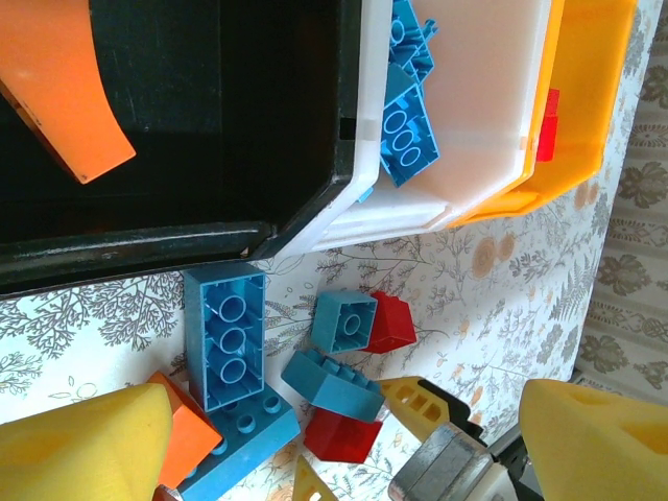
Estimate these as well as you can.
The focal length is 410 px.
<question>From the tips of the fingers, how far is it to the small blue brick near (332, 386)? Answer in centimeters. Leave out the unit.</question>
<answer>14.2</answer>
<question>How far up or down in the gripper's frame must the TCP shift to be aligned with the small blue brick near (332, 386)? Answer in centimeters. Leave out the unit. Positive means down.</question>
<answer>9.7</answer>
